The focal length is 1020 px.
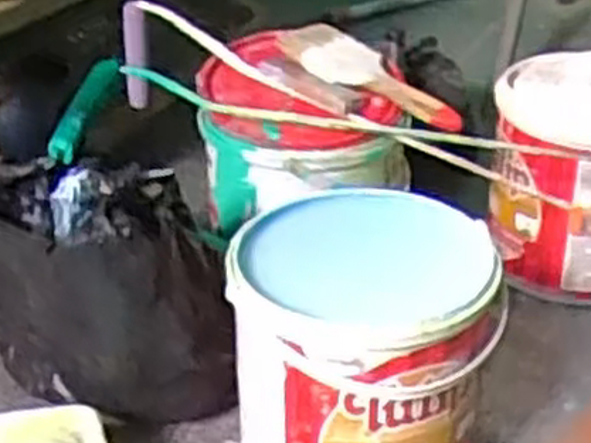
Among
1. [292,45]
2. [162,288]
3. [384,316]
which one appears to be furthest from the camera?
[292,45]

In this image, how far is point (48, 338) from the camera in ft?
2.56

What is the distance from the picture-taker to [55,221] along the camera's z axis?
867mm

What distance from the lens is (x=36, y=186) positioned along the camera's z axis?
856 millimetres

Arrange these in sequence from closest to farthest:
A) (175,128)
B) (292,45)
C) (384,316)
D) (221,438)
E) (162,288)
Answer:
(384,316) → (162,288) → (221,438) → (292,45) → (175,128)

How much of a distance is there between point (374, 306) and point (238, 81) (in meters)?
0.35

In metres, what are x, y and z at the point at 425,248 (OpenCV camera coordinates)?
(0.091, 0.019, 0.705)

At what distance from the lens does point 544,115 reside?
946 mm

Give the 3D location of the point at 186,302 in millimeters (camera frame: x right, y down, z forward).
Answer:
(-77, 58, 744)

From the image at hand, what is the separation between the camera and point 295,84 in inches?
35.18

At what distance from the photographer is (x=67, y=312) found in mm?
744

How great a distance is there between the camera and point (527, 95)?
3.118ft

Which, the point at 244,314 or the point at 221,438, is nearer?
the point at 244,314

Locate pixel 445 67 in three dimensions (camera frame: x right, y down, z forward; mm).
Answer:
(182, -188, 1222)

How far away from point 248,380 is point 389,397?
0.12 meters

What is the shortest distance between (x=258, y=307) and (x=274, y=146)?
225mm

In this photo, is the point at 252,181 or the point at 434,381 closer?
the point at 434,381

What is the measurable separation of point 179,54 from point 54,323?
33.8 cm

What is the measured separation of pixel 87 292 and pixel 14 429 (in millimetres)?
124

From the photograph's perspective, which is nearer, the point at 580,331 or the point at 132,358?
the point at 132,358

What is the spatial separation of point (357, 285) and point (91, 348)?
219 mm

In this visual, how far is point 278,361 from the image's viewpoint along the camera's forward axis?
666mm

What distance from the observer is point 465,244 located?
2.325ft
